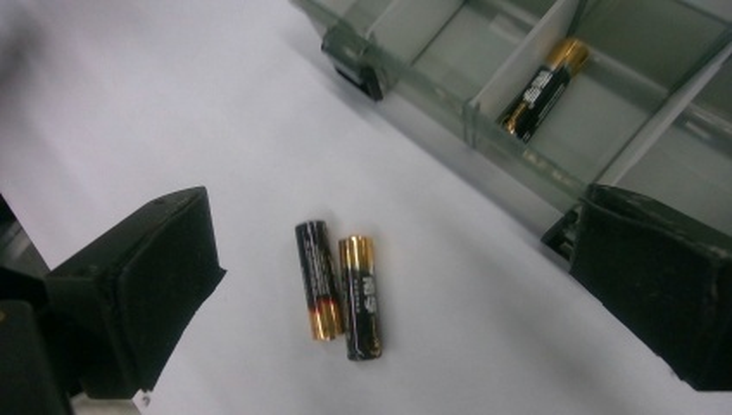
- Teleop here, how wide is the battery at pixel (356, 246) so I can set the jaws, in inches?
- 0.5 in
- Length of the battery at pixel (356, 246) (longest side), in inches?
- 1.9 in
